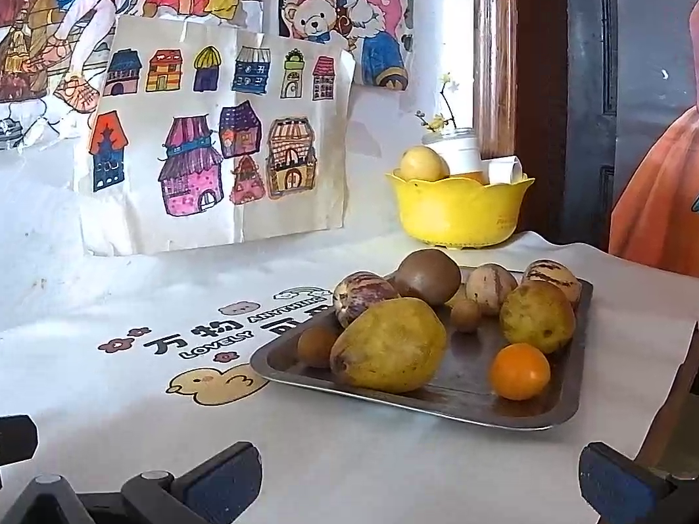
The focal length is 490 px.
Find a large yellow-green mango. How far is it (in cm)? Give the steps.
Pixel: (389, 344)
Edges: (340, 335), (443, 352)
Span in the image = sqrt((443 - 340)**2 + (352 - 335)**2) = 104 px
Actual span ~ 6.1 cm
Depth = focal length * actual span / span in the image = 490 * 6.1 / 104 = 28.7 cm
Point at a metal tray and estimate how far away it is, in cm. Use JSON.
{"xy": [553, 408], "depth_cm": 25.6}
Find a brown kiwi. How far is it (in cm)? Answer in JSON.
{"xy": [428, 278], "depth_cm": 43.9}
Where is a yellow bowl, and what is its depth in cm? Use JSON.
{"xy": [456, 210], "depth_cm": 63.4}
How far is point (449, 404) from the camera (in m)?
0.261
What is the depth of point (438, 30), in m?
0.738
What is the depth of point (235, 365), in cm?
33.1
